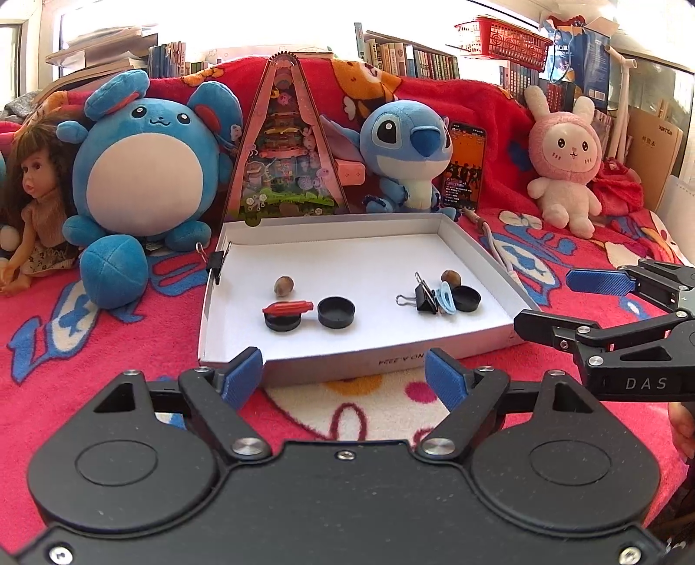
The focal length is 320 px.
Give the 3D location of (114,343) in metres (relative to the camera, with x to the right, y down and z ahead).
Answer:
(-0.216, 0.064, 0.241)

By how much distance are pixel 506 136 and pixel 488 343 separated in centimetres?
50.4

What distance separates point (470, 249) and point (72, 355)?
1.523 ft

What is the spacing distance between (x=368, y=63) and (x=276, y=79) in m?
0.262

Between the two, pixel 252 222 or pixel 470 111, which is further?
pixel 470 111

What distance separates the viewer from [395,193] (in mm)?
455

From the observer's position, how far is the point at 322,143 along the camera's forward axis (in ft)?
1.273

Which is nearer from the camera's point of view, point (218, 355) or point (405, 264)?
point (218, 355)

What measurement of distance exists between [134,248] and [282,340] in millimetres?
186

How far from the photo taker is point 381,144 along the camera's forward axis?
423mm

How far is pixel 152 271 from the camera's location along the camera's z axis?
34.5 centimetres

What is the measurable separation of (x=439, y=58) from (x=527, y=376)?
590 mm

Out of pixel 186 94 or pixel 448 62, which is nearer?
pixel 186 94

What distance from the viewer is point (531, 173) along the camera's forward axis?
0.592m

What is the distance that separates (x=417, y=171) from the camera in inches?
17.40

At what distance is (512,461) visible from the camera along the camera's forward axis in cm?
5.0

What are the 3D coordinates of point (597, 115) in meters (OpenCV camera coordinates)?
(0.604, -0.381, 0.530)

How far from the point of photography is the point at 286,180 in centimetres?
42.3

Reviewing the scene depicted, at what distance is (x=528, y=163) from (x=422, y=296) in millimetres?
493

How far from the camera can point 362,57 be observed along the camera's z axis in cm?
47.9

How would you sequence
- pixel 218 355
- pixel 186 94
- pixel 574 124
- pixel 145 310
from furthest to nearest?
pixel 574 124 > pixel 186 94 > pixel 145 310 > pixel 218 355

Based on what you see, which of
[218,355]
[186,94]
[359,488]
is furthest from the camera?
[186,94]

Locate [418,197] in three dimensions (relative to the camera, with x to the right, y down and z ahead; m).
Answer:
(0.108, -0.113, 0.463)
